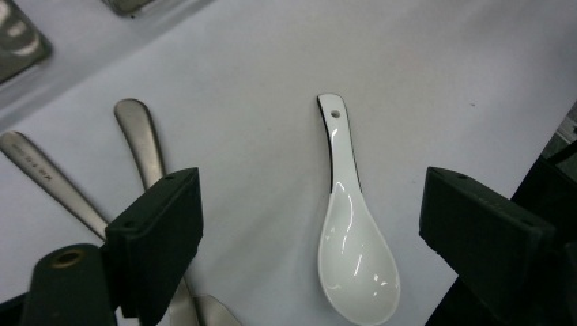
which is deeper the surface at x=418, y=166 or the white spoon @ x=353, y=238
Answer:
the surface at x=418, y=166
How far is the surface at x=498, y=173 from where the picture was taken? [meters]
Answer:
0.201 meters
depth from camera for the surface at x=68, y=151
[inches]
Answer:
6.4 inches
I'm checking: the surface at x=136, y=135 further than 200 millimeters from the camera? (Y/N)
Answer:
N
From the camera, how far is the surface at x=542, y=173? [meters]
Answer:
0.261 meters
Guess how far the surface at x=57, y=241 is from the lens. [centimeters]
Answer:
15.0 centimeters
